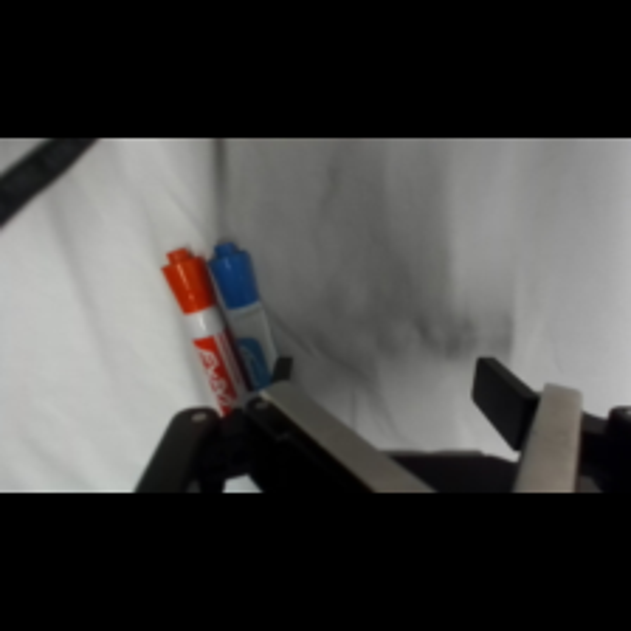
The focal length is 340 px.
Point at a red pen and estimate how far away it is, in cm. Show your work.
Pixel: (187, 277)
Opposite edges: (191, 336), (223, 324)
Span in pixels = √((223 − 191)² + (336 − 324)²) = 34 px
Actual span ≈ 1.6 cm
Depth = focal length × actual span / span in pixels = 340 × 1.6 / 34 = 16.0 cm
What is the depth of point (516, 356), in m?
0.188
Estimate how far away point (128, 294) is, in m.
0.167
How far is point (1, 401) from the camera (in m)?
0.181
